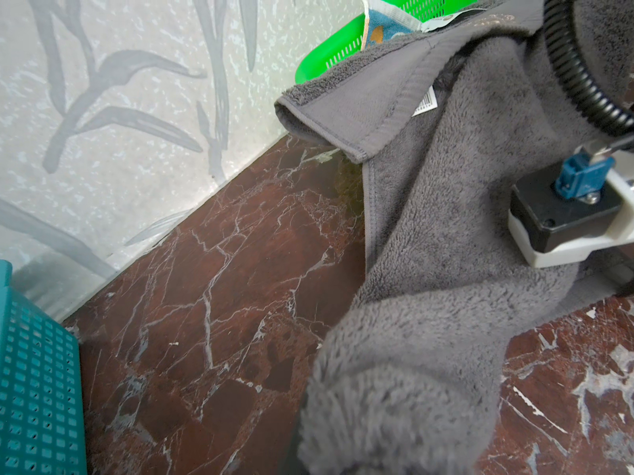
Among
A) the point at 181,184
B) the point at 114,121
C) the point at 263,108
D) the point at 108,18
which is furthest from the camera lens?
the point at 263,108

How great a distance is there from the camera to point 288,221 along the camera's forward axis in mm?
333

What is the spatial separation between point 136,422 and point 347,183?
0.314 meters

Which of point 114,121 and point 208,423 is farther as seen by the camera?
point 114,121

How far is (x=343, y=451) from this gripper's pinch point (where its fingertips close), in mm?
29

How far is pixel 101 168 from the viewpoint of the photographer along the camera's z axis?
1.137ft

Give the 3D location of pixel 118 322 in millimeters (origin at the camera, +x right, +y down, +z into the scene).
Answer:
(-235, 94, 327)

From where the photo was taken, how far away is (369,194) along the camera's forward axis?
0.734 feet

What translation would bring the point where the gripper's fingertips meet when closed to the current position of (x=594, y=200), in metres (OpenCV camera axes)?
(0.121, -0.066, 0.020)

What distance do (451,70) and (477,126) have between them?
7.1 cm

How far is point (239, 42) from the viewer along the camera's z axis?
38.3 centimetres

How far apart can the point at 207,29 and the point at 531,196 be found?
0.410m

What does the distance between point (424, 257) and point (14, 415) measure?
0.307 m

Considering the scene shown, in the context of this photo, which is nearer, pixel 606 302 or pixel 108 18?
pixel 606 302

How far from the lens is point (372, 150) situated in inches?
8.67

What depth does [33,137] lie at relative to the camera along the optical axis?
0.980 feet

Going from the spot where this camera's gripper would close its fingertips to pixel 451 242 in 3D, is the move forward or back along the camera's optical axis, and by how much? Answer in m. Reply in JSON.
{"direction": "forward", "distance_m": 0.067}

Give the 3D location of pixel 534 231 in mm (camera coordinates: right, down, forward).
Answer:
(105, -3, 124)

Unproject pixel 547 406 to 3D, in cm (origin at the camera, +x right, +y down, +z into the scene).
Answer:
(15.1, 10.3, 16.9)

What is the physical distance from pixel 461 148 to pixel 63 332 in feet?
1.399

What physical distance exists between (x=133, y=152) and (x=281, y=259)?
24.6cm

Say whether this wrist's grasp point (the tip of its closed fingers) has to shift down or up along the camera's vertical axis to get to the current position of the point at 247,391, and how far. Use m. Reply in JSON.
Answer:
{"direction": "down", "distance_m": 0.074}

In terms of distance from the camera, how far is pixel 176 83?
0.358 metres

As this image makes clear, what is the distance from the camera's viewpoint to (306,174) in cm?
37.2

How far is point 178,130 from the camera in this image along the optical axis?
382 mm

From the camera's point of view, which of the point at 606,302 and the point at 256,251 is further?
the point at 256,251

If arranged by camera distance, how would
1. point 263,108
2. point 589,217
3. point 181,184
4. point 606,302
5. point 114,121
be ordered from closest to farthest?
point 589,217 < point 606,302 < point 114,121 < point 181,184 < point 263,108
